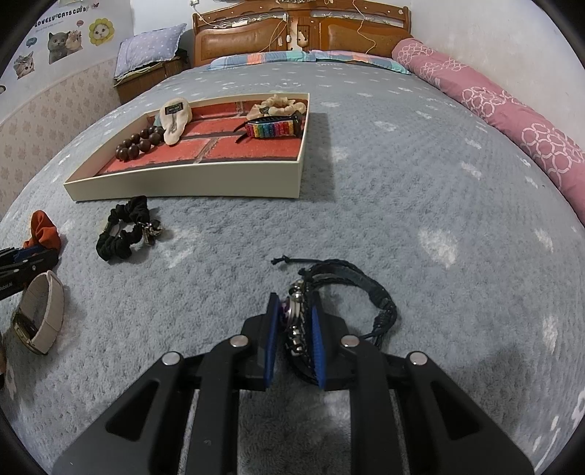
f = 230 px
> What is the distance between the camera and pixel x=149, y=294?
The depth is 12.8 centimetres.
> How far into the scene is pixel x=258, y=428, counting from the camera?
That's 7.7 centimetres.
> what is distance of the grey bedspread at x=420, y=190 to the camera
The grey bedspread at x=420, y=190 sits about 18.8 centimetres away.
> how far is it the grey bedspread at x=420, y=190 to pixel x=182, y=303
21.8 centimetres
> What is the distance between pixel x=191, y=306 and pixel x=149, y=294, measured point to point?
It's about 3.5 centimetres.
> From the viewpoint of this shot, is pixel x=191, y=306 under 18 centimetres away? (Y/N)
Y
